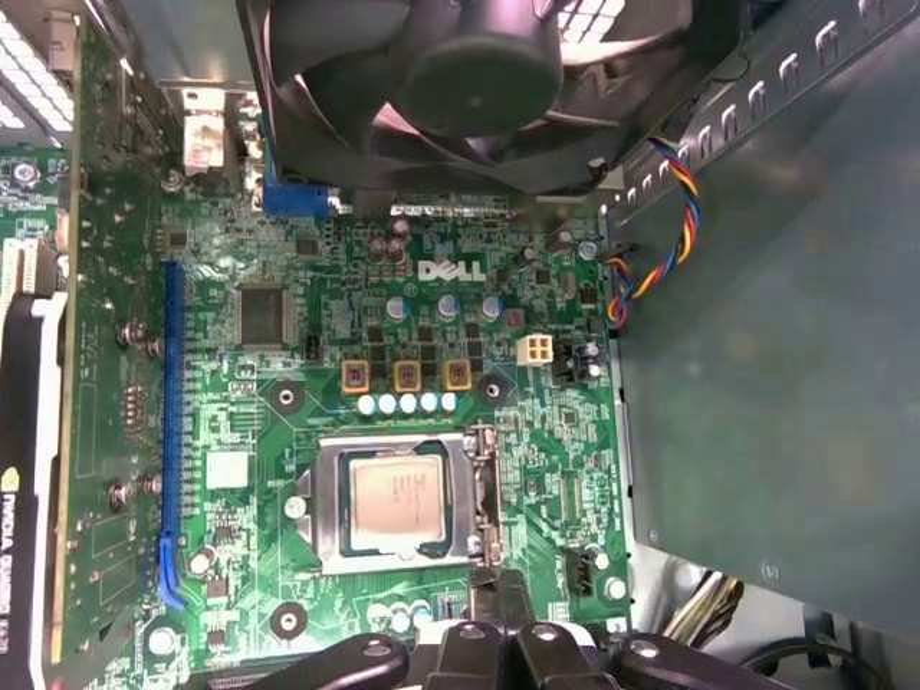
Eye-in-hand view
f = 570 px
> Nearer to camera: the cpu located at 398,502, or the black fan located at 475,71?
the black fan
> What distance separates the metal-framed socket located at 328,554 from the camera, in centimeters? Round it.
approx. 19 cm
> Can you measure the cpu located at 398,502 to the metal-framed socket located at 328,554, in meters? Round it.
approx. 0.03 m
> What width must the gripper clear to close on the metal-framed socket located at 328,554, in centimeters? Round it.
approx. 6 cm
